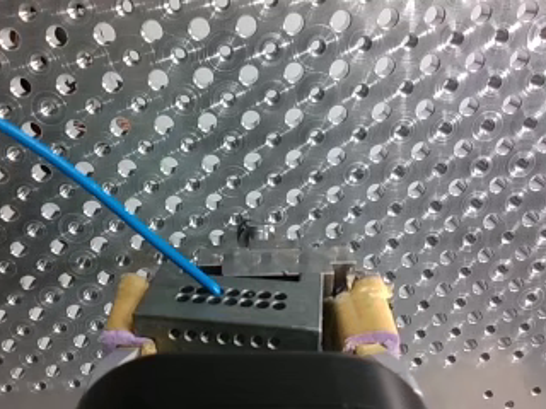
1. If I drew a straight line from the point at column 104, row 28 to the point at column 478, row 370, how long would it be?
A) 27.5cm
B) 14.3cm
A
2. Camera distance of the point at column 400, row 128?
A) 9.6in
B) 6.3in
A
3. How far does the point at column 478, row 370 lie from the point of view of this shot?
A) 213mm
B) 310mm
B
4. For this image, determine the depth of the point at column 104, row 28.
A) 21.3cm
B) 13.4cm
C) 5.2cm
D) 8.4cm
A
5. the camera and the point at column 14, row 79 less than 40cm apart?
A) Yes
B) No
A
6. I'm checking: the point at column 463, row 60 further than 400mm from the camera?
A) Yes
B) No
B
